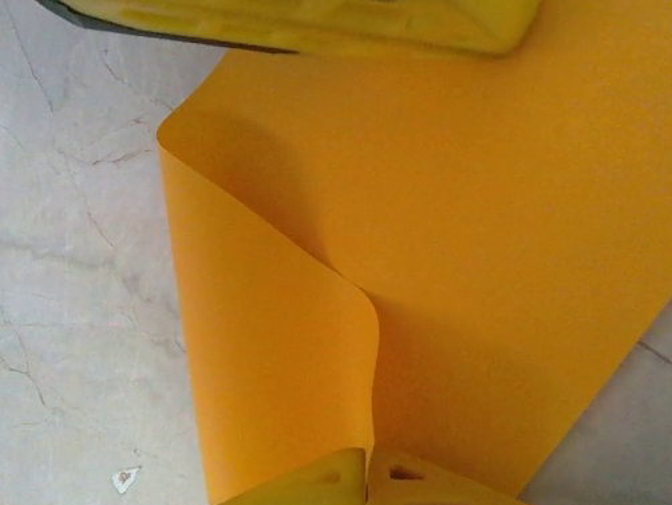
Prompt: Which sits further from the lens, pixel (317, 370) or pixel (617, 261)?
Response: Pixel (317, 370), by depth.

Prompt: For this image, determine the depth of pixel (276, 143). Roughly is fine.
Response: The camera is 11 cm from pixel (276, 143).

Prompt: Which has the larger distance to the camera, pixel (259, 142) or pixel (493, 485)?
Response: pixel (259, 142)

Prompt: Measure the straight-line distance from pixel (431, 377) to pixel (391, 283). Roughly is fine.
Response: That's roughly 2 cm.

